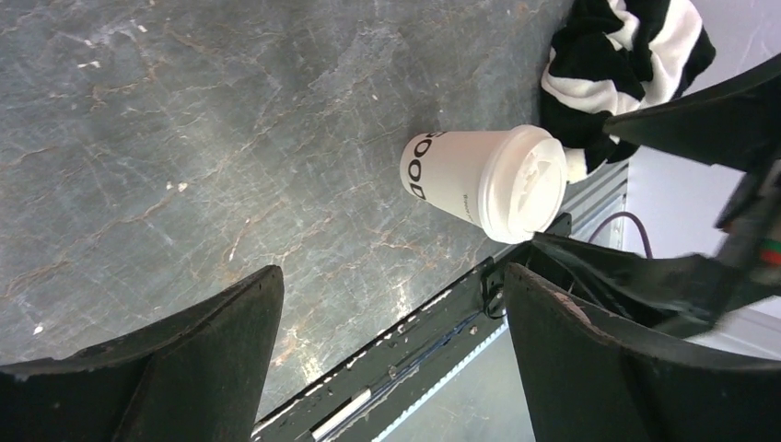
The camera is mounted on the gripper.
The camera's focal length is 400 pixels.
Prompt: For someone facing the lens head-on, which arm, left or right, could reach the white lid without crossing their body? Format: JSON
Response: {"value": "left"}

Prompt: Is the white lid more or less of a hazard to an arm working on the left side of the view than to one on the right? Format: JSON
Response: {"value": "less"}

